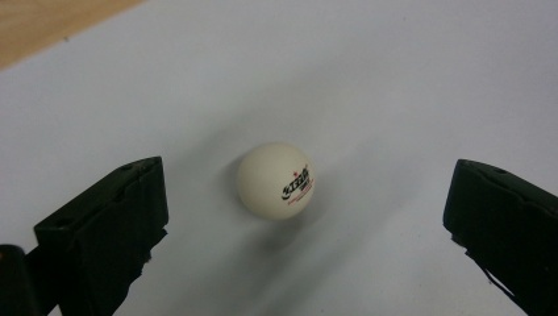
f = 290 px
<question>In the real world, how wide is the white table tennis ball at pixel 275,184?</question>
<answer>3.7 cm</answer>
